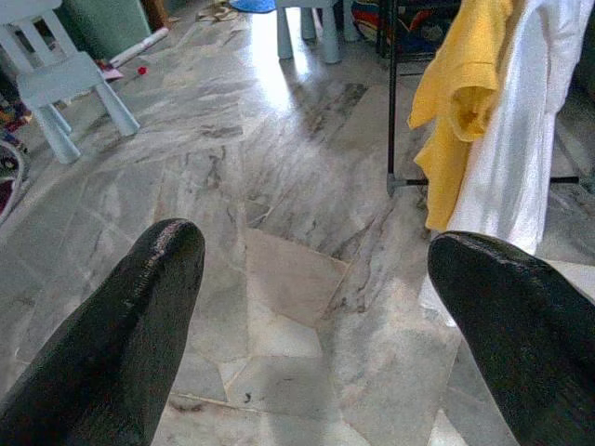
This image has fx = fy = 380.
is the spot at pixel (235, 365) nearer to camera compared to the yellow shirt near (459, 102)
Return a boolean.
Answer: False
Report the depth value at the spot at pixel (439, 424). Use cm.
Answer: 72.9 cm
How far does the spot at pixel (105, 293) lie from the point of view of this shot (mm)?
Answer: 66 mm
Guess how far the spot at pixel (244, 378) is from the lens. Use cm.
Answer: 83.2 cm
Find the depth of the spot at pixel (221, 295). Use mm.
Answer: 973 mm
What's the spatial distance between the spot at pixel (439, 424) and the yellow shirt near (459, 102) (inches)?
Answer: 23.9 in
